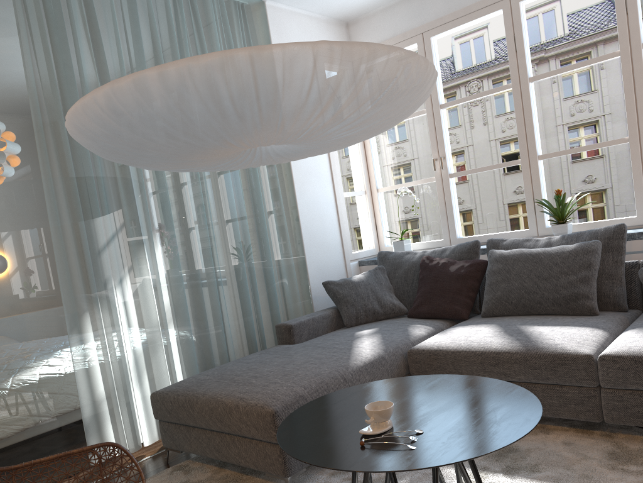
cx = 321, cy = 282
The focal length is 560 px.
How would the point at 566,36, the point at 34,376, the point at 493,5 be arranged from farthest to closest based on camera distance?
1. the point at 566,36
2. the point at 493,5
3. the point at 34,376

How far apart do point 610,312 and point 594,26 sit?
5897 cm

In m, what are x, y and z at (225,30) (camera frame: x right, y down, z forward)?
(-0.64, -1.68, 3.70)

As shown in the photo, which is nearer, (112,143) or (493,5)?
(112,143)

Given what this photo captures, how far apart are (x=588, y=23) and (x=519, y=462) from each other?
60.3m

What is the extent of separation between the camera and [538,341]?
264cm

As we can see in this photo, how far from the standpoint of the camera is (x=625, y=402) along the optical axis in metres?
2.31

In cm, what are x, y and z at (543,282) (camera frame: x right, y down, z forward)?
(125, 0, 313)

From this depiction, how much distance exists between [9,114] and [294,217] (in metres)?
1.96

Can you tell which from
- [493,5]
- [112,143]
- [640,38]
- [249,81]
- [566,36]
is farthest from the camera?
[566,36]

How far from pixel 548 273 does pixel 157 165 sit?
7.14 ft

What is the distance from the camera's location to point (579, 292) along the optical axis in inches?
118

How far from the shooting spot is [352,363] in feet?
9.13

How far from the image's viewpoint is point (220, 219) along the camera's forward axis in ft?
11.7

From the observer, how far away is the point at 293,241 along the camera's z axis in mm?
4074

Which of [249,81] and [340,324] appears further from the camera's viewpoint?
[340,324]

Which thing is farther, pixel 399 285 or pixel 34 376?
pixel 399 285

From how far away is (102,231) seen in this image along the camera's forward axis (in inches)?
118

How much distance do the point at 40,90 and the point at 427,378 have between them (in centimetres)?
234

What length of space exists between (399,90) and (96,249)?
6.10 feet

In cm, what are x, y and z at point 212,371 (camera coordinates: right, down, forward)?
(-60, 48, 304)

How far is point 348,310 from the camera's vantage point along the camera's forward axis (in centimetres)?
373

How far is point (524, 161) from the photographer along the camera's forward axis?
3.92 metres
